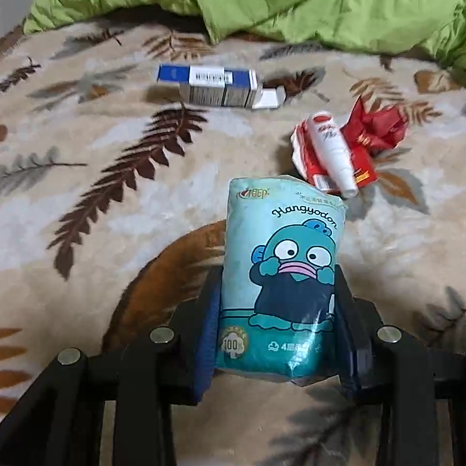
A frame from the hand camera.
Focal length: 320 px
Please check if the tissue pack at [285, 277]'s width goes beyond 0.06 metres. no
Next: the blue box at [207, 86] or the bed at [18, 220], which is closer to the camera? the bed
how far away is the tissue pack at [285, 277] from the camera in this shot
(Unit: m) 0.10 metres
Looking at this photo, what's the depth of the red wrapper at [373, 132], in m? 0.32 metres
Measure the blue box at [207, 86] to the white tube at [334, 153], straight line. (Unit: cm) 15 centimetres
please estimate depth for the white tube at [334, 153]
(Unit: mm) 291 millimetres
